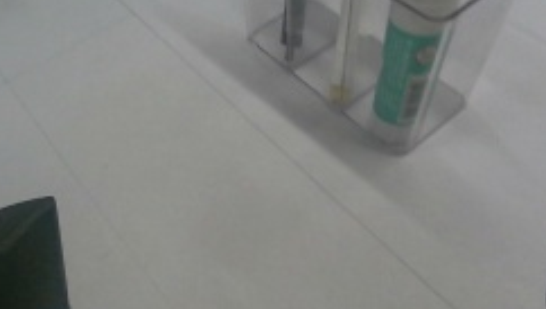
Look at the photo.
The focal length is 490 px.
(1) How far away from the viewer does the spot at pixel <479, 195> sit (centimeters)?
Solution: It's about 23.7 centimeters away.
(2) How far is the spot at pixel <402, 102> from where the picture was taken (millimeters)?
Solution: Looks like 226 millimeters.
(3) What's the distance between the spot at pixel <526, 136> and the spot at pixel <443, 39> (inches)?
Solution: Best guess: 3.8 inches.
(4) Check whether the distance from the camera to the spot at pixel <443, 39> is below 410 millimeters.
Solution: Yes.
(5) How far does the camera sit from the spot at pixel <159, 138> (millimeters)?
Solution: Looks like 266 millimeters.
